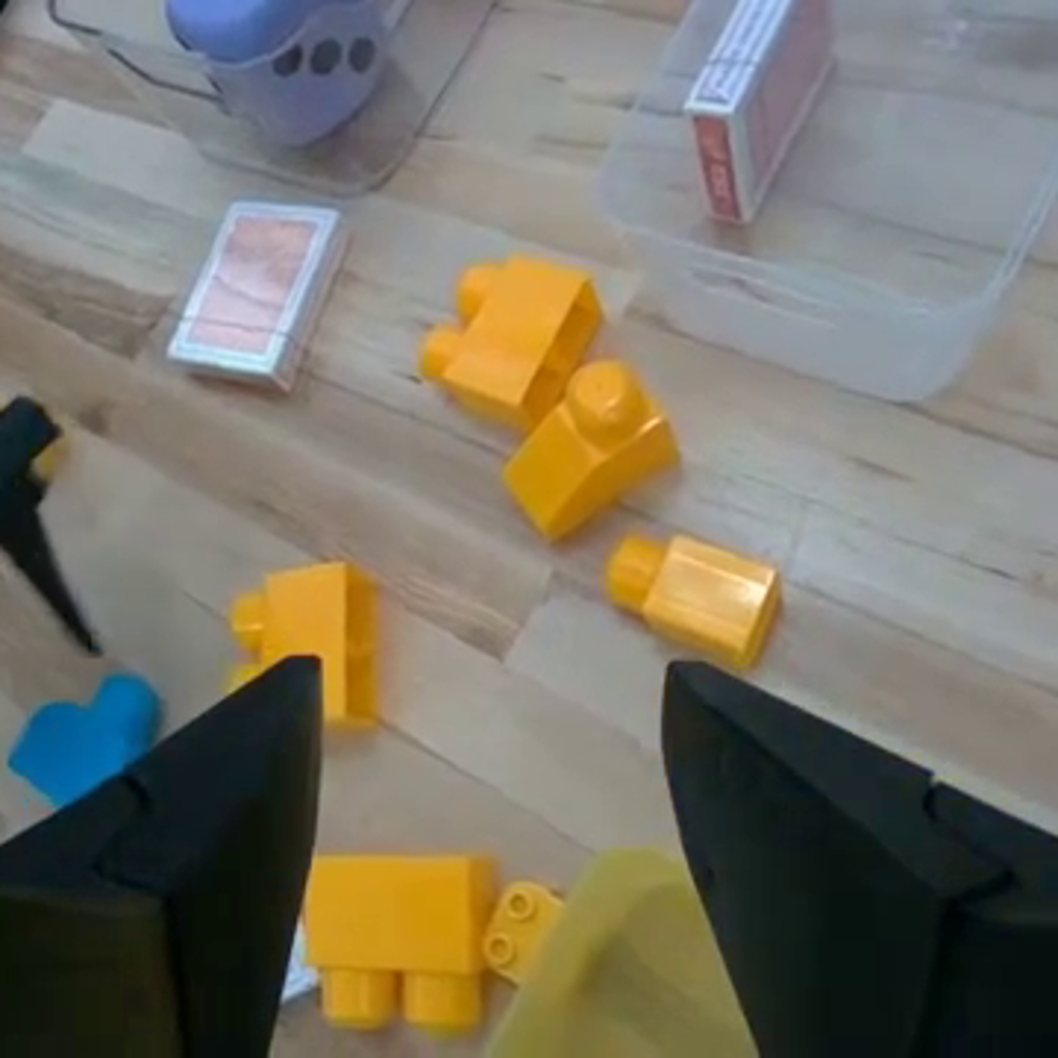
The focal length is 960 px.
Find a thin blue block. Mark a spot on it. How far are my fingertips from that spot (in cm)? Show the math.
Where the fingertips would meet: at (500, 695), depth ≈ 10.9 cm
Thin blue block: at (83, 745), depth ≈ 40.7 cm
Ahead = object depth - fingertip depth = 40.7 - 10.9 = 29.8 cm
Right of the fingertips ≈ -14.8 cm
Down from the fingertips ≈ 7.2 cm
Straight-line distance = √(ahead² + right² + down²) = √(29.8² + (-14.8)² + 7.2²) = 34.0 cm
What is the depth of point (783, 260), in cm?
39.2
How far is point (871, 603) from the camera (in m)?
0.339
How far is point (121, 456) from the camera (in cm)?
49.2
